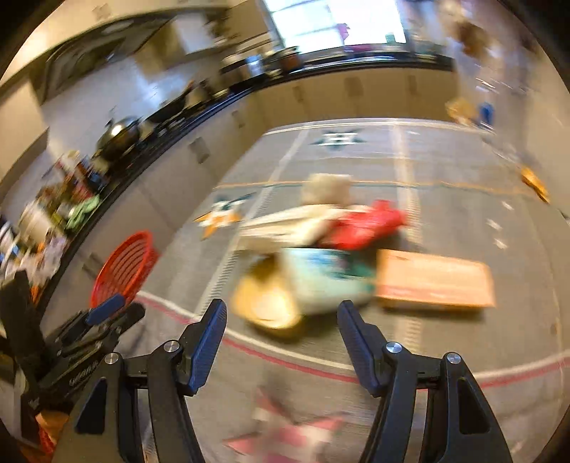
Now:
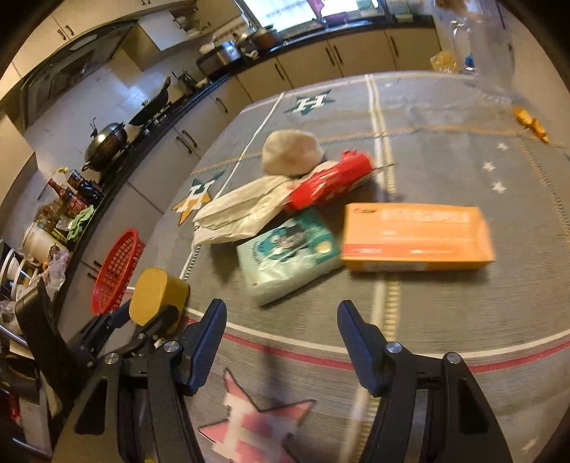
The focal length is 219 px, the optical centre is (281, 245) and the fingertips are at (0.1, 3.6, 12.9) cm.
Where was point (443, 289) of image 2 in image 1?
[452, 326]
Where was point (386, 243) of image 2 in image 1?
[413, 287]
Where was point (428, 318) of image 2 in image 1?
[438, 347]
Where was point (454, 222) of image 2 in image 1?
[466, 274]
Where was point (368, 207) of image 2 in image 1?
[399, 255]
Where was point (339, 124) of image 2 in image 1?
[369, 167]
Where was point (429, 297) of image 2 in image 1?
[441, 331]
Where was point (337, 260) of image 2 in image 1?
[370, 296]
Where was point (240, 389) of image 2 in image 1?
[274, 404]
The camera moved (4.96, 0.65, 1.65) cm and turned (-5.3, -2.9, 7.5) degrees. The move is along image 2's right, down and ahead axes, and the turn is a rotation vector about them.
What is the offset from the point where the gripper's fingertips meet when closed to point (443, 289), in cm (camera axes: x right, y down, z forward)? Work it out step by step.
Same point in image 1: (452, 326)
Lens distortion: too large to triangulate
Estimated depth ≈ 11.5 cm
Right of the camera ≈ 10.9 cm
Down from the camera ≈ 2.9 cm
Offset = (right, down, depth) - fingertips = (10.9, 2.9, 11.5) - (0.1, 3.6, 12.9) = (10.8, -0.7, -1.4) cm
Would closing now pinch that exact spot? no
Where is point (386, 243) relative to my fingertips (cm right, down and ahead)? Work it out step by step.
Same point in image 1: (413, 287)
Lens distortion: too large to triangulate
Estimated depth ≈ 12.8 cm
Right of the camera ≈ 6.7 cm
Down from the camera ≈ -0.1 cm
Offset = (right, down, depth) - fingertips = (6.7, -0.1, 12.8) - (0.1, 3.6, 12.9) = (6.6, -3.7, -0.1) cm
Would closing now pinch that exact spot? no
